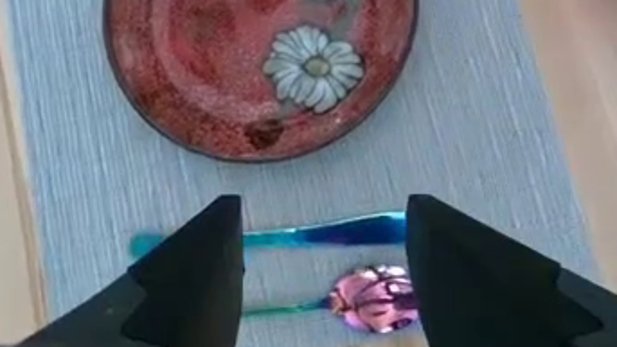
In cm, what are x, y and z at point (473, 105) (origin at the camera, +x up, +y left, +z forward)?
(4.6, -10.8, 38.9)

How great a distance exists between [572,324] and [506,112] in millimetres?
342

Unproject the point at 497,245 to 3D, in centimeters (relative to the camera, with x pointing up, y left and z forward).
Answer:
(-1.0, -2.7, 8.5)

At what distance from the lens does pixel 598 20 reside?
0.385 m

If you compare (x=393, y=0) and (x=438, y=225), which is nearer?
(x=438, y=225)

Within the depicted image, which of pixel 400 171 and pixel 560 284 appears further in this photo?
pixel 400 171

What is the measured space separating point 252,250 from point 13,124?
0.659 feet

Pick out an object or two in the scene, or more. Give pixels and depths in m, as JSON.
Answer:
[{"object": "knife", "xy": [315, 232], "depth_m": 0.392}, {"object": "spoon", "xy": [369, 299], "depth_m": 0.380}]

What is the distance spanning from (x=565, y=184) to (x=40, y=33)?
15.03 inches

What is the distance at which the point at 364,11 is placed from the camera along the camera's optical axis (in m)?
0.392

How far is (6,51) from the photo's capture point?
1.382 feet

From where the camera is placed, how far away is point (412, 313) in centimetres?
37.8

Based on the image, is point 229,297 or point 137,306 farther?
point 229,297

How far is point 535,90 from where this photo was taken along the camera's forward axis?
38.6cm

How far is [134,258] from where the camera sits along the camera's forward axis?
1.325ft

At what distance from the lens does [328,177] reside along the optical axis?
39.5 cm

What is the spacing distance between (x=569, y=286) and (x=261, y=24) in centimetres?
35.0

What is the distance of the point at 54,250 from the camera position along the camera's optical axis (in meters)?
0.409
